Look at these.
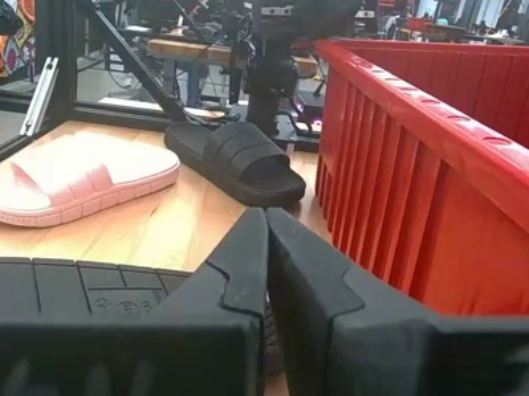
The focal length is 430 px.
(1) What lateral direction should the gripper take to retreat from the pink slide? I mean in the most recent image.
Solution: Right
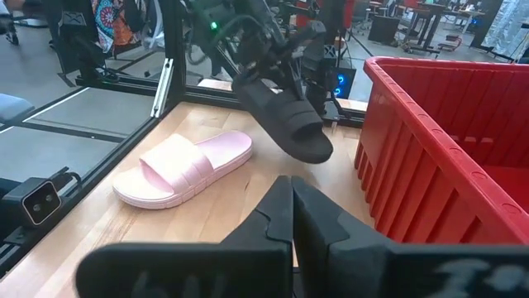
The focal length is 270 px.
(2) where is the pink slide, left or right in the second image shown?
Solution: Left
